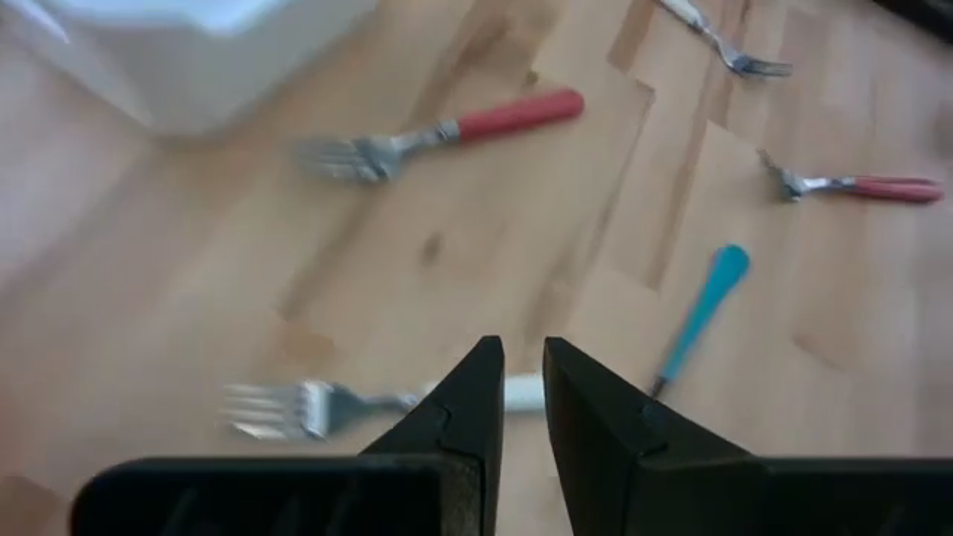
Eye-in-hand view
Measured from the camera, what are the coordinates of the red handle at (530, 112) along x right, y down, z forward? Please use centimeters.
[3.1, -9.9, 29.8]
